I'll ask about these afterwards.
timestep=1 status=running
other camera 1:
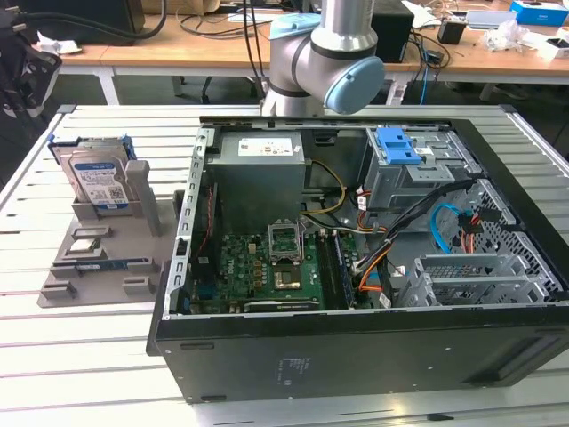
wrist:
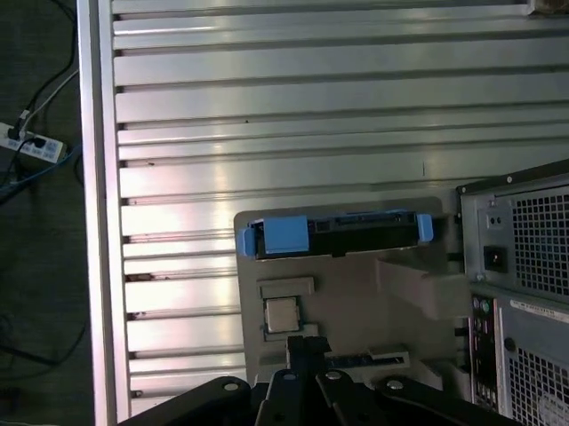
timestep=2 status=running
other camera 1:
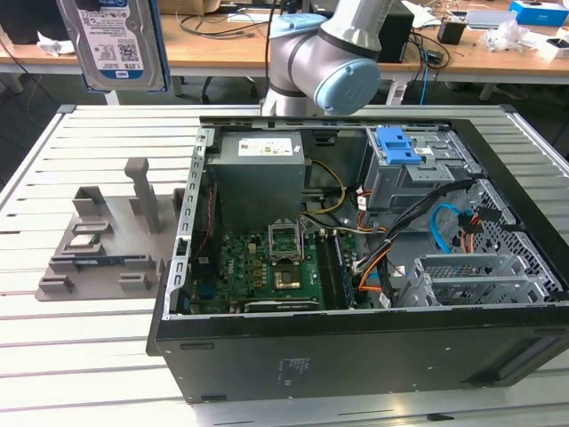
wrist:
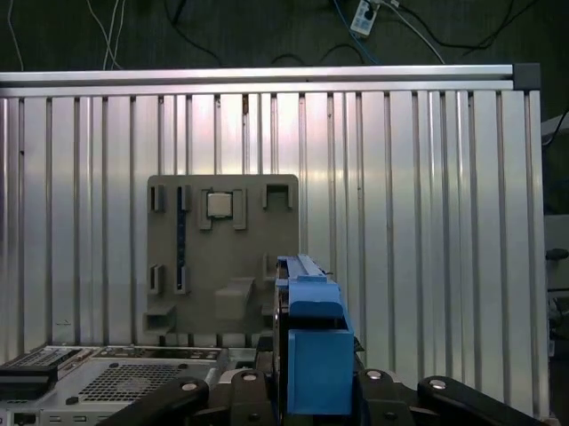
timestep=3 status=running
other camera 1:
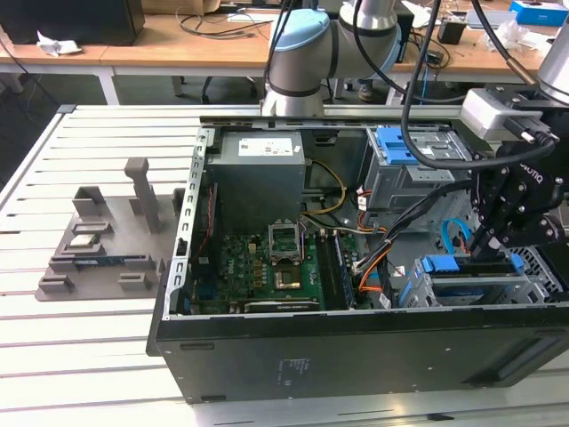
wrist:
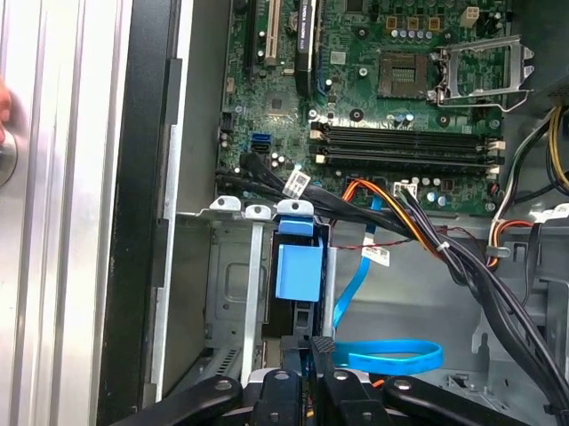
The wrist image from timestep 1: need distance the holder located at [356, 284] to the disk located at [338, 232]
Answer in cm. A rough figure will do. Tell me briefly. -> About 16 cm.
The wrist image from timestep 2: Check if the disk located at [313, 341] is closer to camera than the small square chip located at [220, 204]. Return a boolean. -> true
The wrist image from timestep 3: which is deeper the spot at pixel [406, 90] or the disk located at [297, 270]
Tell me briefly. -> Probably the spot at pixel [406, 90].
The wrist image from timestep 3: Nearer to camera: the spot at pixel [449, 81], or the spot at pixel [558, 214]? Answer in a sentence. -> The spot at pixel [558, 214] is in front.
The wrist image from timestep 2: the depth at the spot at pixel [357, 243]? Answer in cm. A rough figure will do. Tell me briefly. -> About 49 cm from the camera.
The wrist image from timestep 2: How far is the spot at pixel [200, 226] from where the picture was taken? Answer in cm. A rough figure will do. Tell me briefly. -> Maybe 47 cm.
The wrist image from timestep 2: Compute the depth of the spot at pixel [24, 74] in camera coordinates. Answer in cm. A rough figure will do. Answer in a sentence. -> The spot at pixel [24, 74] sits about 50 cm away.
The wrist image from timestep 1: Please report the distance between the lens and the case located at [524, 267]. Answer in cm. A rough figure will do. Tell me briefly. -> Around 29 cm.
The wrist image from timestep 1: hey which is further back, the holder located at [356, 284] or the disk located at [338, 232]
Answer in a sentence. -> That's the holder.
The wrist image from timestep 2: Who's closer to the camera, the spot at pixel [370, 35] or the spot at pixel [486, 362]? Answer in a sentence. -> That's the spot at pixel [486, 362].
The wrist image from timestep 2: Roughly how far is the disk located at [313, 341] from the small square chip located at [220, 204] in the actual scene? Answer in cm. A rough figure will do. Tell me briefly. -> Around 38 cm, point to point.
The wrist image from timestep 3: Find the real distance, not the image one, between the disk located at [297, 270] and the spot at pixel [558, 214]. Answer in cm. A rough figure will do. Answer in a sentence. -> It's about 18 cm.
